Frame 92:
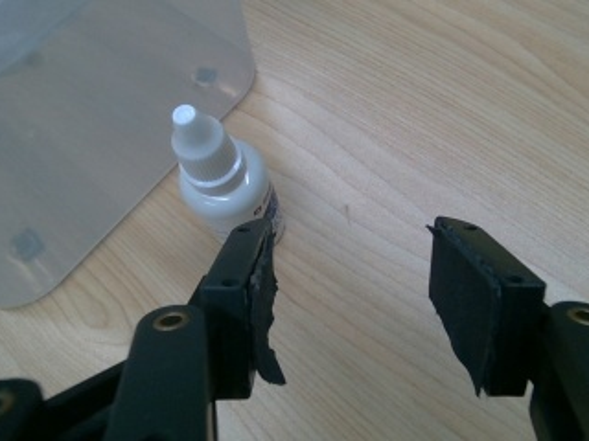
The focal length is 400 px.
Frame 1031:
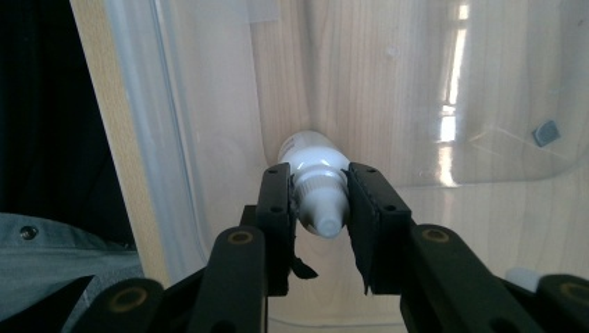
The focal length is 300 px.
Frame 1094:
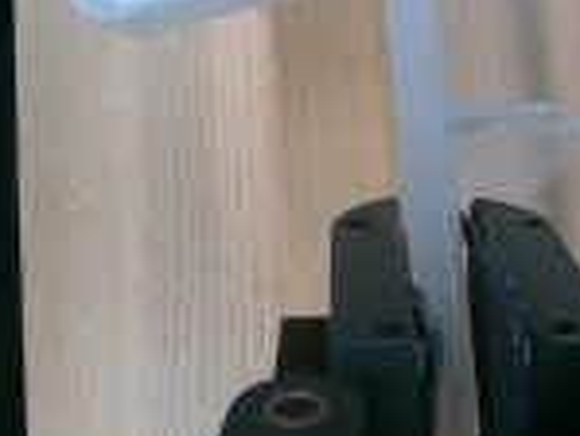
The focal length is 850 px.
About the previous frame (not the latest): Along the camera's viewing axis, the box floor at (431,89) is 0.151 metres out.
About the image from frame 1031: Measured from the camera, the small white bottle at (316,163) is 0.107 metres away.
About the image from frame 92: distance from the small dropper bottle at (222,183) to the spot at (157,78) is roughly 0.062 metres
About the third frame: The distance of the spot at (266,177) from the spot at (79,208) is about 0.042 metres.
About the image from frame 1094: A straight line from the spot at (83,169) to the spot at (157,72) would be 0.027 metres long.
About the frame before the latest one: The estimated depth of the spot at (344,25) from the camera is 0.145 metres.
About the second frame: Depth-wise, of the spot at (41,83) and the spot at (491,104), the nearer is the spot at (491,104).
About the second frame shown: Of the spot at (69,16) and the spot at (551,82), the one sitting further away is the spot at (69,16).
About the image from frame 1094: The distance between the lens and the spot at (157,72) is 0.194 metres.
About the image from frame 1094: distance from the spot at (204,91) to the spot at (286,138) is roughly 0.021 metres
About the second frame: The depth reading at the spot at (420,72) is 0.149 metres.
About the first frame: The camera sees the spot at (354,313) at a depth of 0.164 metres.
